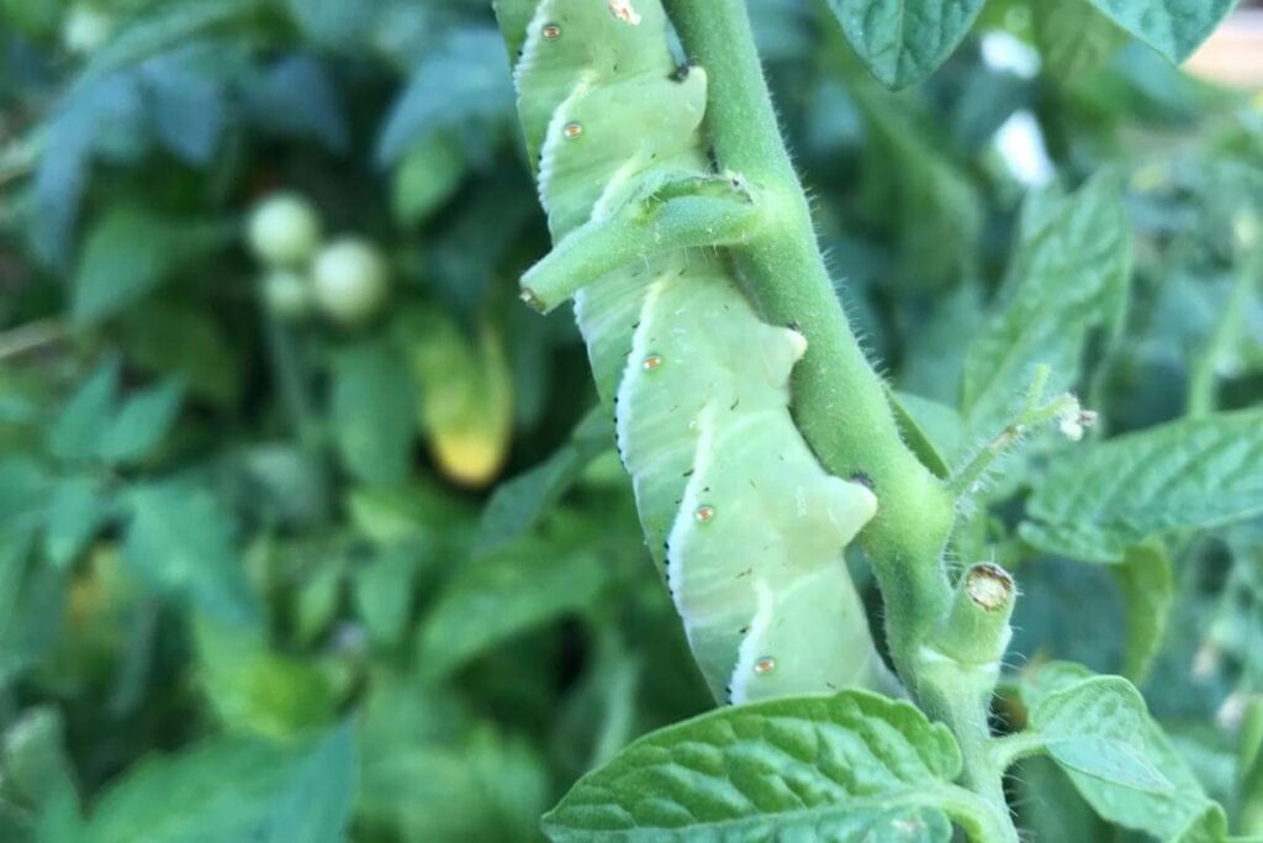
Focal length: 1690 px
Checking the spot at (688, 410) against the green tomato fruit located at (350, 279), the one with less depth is the spot at (688, 410).
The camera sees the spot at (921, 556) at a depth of 9.0 in.
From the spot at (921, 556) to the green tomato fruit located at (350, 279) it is 8.6 in.
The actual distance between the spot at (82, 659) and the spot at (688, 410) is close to 8.4 in.
